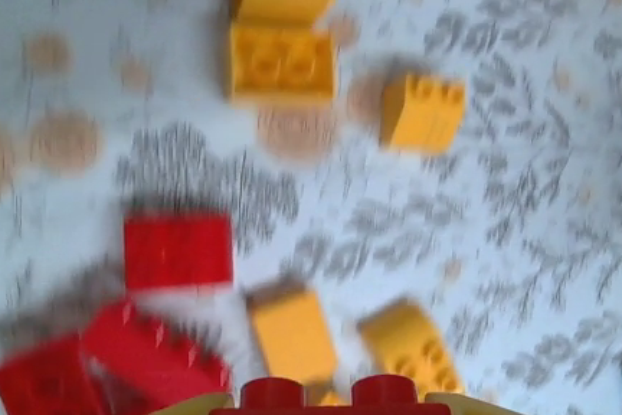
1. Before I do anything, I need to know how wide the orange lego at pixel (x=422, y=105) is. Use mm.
around 38 millimetres
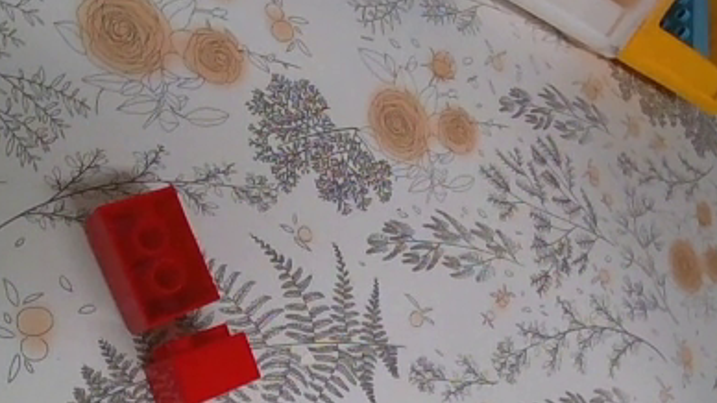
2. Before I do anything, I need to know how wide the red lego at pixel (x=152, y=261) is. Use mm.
around 36 millimetres
